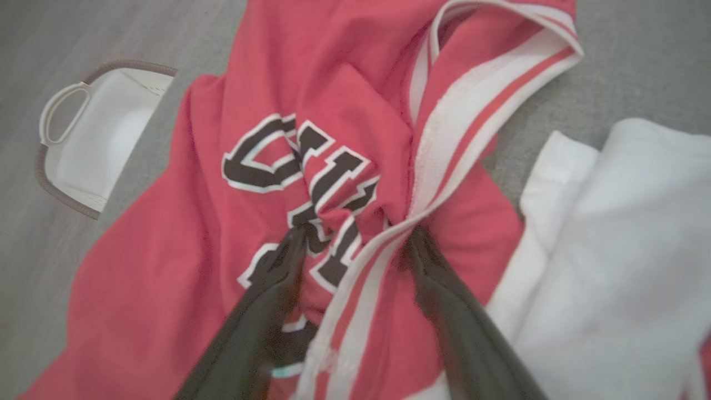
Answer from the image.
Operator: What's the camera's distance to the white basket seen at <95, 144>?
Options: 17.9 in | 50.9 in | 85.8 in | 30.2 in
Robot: 17.9 in
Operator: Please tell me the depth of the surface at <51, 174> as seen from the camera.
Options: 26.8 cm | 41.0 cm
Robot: 41.0 cm
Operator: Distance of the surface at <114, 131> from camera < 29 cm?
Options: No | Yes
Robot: No
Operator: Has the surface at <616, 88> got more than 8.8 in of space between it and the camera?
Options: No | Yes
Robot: No
